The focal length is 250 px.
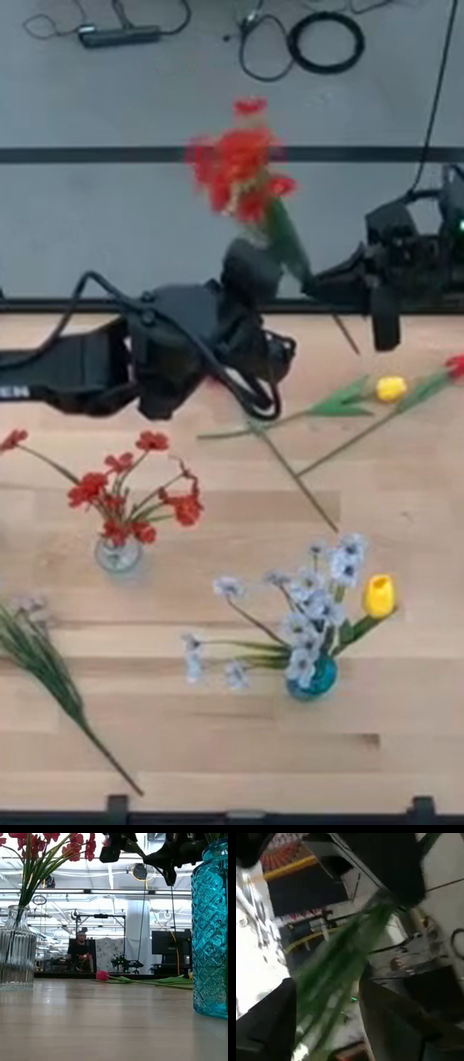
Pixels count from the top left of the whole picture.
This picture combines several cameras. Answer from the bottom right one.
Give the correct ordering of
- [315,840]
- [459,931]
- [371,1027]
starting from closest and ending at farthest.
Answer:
[371,1027] → [315,840] → [459,931]

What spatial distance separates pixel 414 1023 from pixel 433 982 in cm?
250.5

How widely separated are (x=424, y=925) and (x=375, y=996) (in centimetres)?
279.5

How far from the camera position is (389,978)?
8.426ft

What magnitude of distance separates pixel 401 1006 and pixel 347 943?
4.6 cm

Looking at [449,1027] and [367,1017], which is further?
[367,1017]

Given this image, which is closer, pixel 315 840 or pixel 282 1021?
pixel 282 1021

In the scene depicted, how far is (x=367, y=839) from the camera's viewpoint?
112mm

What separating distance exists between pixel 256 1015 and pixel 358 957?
6.1cm

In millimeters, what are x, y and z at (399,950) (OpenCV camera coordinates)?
(602, 42, 3195)

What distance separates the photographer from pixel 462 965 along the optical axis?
232.5 centimetres

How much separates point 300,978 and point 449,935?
248.1cm

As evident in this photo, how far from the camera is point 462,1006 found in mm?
2368

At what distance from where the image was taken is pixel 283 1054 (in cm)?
6.8

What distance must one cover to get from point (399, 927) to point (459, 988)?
0.96m

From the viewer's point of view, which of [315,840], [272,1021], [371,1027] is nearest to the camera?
[272,1021]

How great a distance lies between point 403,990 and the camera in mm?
2427

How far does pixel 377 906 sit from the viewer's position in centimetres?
12.0

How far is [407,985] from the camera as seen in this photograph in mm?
2443

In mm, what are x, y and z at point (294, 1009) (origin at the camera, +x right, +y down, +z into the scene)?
(-19, 22, 84)

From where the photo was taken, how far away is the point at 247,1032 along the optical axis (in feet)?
0.19

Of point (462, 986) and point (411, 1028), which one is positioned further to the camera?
point (462, 986)

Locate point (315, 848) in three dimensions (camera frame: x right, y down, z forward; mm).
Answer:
(-22, -62, 152)
